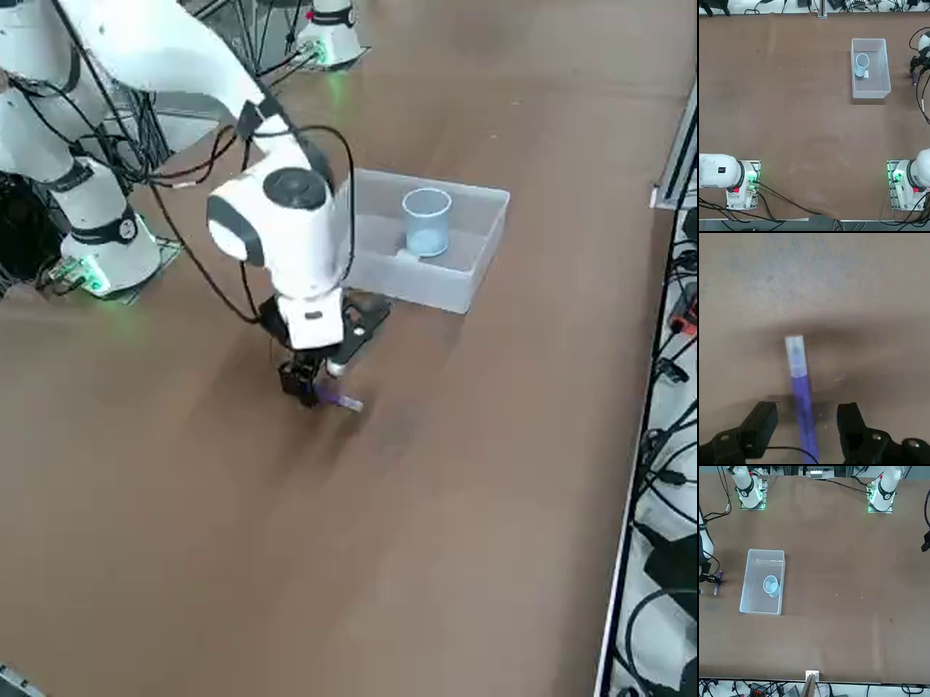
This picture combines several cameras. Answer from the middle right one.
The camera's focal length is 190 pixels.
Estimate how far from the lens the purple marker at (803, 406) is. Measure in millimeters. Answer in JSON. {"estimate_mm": 173}
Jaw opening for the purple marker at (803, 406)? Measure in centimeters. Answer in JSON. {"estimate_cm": 1.5}
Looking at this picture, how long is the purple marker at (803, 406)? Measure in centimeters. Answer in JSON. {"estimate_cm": 11.6}
